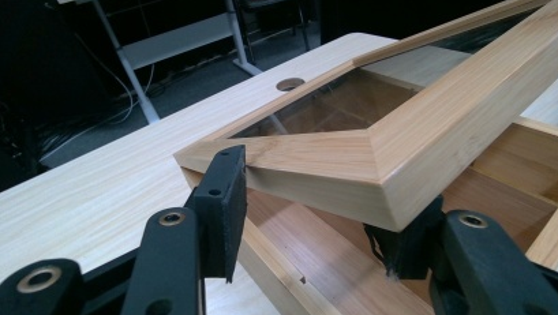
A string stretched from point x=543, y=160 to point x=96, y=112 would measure 215 centimetres.
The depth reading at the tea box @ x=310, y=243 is 27 centimetres.
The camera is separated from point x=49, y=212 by 35 centimetres.
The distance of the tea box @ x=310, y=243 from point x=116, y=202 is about 24 centimetres.
